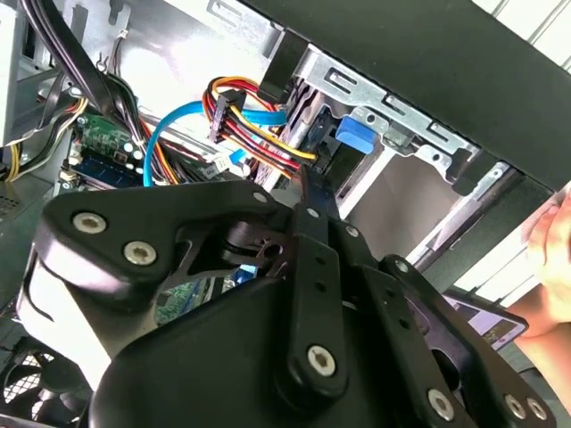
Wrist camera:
Operator: does the surface at (243, 152) sit closer to the lens than the surface at (556, 207) does
(Y/N)
Robot: Y.
Operator: Say whether the surface at (126, 314) is located less than 13 centimeters from the camera that shot this. (Y/N)
Robot: Y.
Operator: What's the z-distance of the surface at (539, 67) from the camera? Round it.
Robot: 12 centimeters.
Operator: Work out how far the surface at (157, 63) is from the camera's viewpoint. Round it.
Robot: 29 centimeters.
